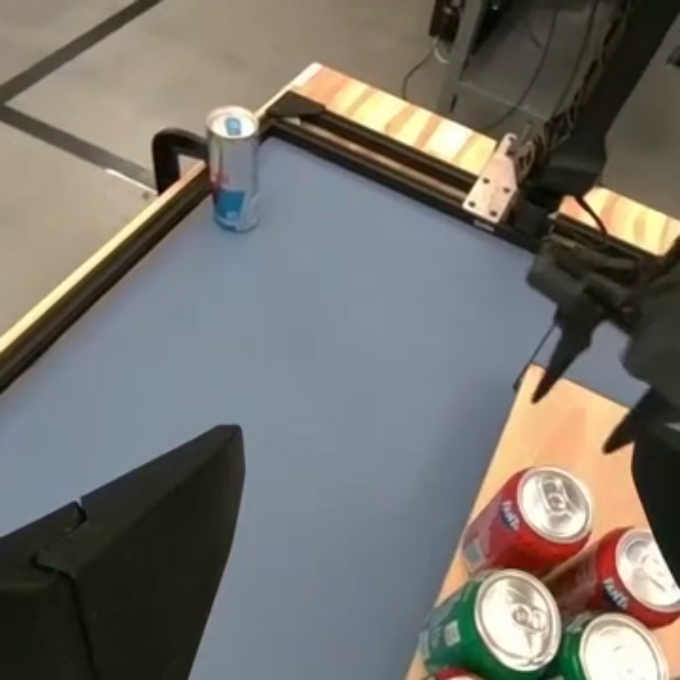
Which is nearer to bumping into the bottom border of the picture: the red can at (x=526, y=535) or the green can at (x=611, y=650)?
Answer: The green can.
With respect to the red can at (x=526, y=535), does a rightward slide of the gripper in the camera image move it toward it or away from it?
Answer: Toward it.
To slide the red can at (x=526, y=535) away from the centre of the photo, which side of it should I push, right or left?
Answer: Left.
